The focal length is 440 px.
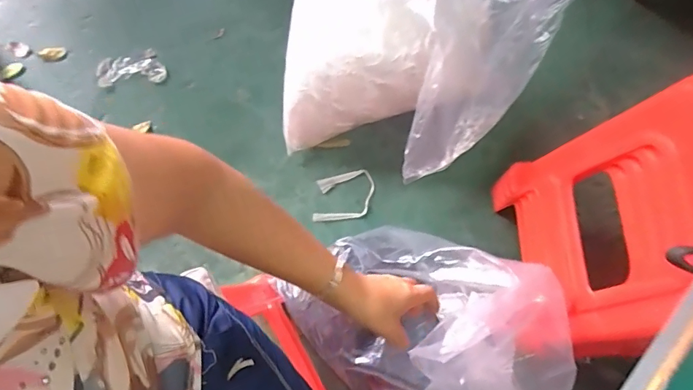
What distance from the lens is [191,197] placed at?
1.133 ft

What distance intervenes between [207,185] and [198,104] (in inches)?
32.44

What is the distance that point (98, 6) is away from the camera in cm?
113.9

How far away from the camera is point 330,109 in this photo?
973 millimetres

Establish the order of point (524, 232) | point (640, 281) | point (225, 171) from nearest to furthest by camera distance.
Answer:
1. point (225, 171)
2. point (640, 281)
3. point (524, 232)

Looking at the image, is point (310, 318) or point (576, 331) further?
point (310, 318)

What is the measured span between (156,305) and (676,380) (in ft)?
1.26

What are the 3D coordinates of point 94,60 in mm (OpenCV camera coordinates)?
(-668, -355, 1174)

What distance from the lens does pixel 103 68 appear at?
1.17 meters

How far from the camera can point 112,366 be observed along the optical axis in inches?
10.31

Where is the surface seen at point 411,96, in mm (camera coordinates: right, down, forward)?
(140, -210, 947)

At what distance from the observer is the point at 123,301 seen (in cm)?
33.6

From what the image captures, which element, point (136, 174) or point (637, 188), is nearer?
point (136, 174)

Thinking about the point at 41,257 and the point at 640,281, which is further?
the point at 640,281

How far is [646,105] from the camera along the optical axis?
579mm

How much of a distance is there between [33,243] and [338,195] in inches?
34.67

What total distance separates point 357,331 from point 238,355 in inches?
19.19

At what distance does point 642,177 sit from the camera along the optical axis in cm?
60.1

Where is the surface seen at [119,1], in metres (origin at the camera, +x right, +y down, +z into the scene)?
(-0.569, -0.485, 1.113)

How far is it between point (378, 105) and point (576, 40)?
2.281 ft

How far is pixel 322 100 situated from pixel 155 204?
2.205 feet

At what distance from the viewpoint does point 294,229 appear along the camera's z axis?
40.5cm

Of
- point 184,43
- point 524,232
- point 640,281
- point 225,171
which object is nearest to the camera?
point 225,171
